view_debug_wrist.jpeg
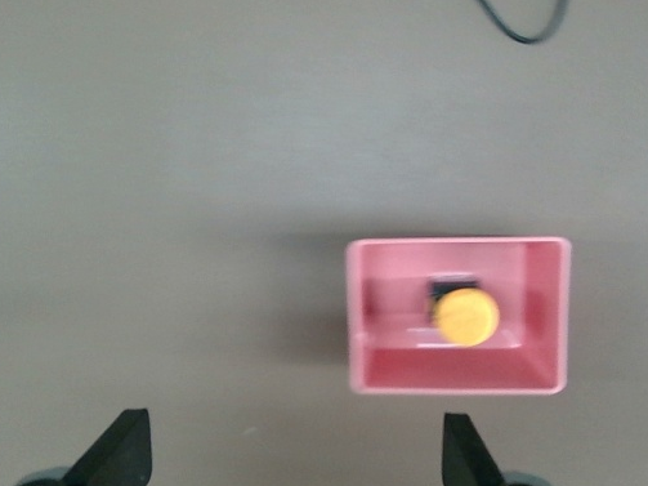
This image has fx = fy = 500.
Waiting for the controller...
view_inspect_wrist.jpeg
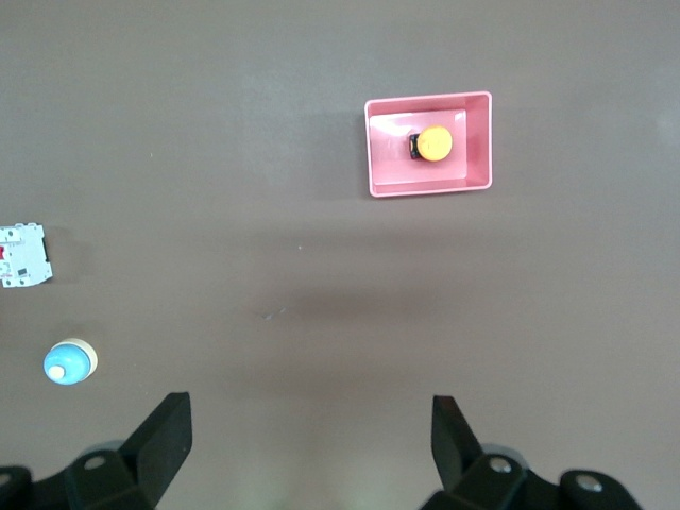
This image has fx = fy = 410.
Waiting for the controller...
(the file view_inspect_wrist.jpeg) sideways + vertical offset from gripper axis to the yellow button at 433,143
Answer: 4.6 inches to the right and 6.0 inches up, then it's aligned.
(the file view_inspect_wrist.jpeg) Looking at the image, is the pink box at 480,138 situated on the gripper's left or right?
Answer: That's right.
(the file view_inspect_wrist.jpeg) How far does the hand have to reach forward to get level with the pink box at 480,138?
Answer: 13.9 inches along the approach axis.
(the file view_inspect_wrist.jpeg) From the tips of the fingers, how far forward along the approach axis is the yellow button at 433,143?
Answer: The yellow button at 433,143: 12.5 inches.
